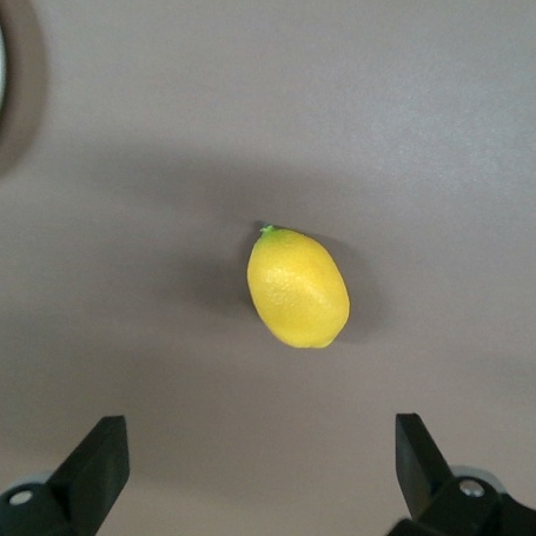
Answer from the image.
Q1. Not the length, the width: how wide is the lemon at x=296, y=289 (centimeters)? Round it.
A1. 6

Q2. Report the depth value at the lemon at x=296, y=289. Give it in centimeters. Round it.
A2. 29

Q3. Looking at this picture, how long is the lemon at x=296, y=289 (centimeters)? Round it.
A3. 9

